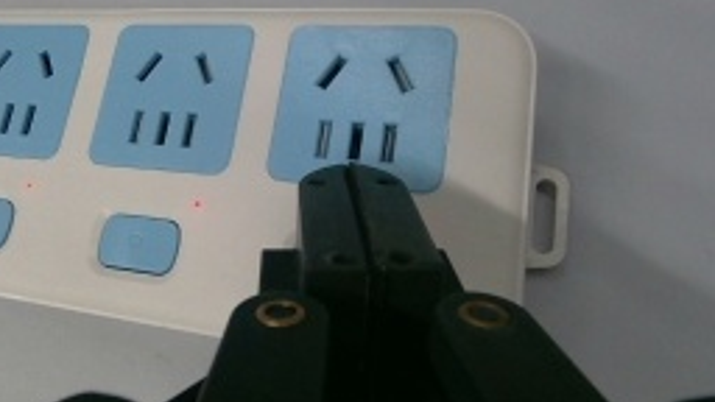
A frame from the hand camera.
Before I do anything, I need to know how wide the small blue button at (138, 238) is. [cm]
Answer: ~1.1 centimeters
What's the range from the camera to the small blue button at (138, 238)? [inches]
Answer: ~4.9 inches
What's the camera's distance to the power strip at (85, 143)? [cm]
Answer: ~13.5 centimeters
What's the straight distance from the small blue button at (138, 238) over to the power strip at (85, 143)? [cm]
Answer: ~2.7 centimeters
